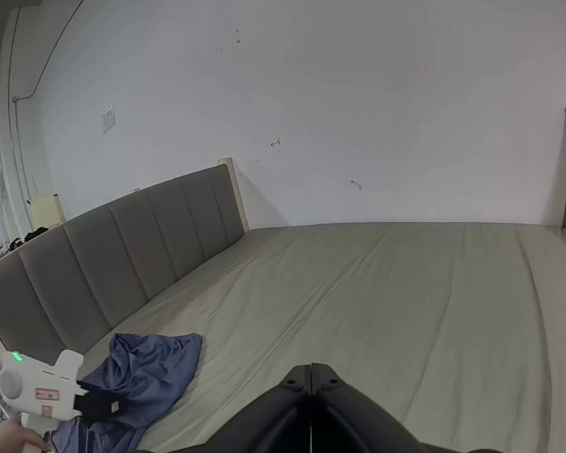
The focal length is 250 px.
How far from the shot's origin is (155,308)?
70.4cm

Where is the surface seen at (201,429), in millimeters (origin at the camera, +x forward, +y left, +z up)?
(292, 137, -305)

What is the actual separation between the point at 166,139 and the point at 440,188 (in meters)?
1.471

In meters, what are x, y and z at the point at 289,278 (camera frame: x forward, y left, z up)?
(0.707, -0.018, -0.146)

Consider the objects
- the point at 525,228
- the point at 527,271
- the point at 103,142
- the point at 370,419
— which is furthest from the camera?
the point at 103,142

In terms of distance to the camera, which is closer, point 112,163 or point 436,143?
point 436,143

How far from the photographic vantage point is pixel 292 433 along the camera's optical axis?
6.4cm

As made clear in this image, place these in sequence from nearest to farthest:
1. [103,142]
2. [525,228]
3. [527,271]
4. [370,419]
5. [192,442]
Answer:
[370,419], [192,442], [527,271], [525,228], [103,142]

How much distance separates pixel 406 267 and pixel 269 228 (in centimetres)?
76.4

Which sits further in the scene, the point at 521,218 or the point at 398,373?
the point at 521,218

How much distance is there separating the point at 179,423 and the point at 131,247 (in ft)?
1.966

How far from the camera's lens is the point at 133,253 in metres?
0.748

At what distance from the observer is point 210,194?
1086 mm

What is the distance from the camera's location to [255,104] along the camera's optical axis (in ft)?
3.569

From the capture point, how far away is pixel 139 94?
138.2cm

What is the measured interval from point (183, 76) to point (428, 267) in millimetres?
1462

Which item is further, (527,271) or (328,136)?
(328,136)

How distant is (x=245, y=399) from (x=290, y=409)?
1.147ft

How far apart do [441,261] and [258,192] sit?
34.87 inches

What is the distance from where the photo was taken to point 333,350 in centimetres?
40.6

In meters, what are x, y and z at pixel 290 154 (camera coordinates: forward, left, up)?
(1.101, -0.030, 0.319)

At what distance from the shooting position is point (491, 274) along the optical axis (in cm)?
47.6

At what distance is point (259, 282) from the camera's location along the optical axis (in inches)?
28.47
